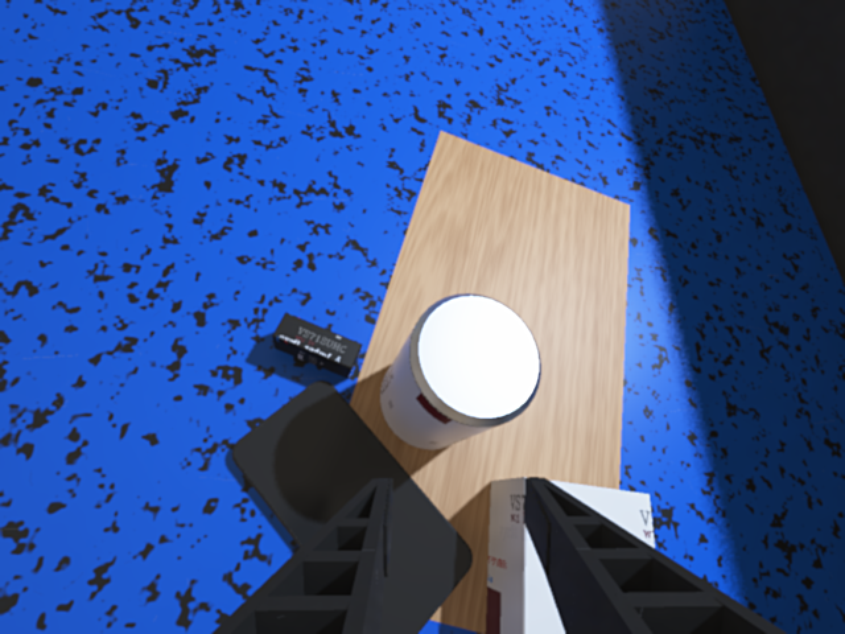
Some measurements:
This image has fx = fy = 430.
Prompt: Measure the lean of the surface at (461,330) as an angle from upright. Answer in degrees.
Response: 90°

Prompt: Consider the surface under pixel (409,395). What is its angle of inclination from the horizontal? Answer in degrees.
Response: 90°

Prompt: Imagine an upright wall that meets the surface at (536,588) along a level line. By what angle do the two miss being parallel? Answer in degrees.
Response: 90°

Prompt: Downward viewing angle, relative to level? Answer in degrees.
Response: 63°

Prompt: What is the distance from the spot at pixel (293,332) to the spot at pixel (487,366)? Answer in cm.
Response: 14 cm

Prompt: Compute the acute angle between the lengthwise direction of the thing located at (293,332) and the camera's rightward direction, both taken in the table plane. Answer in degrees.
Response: 20°

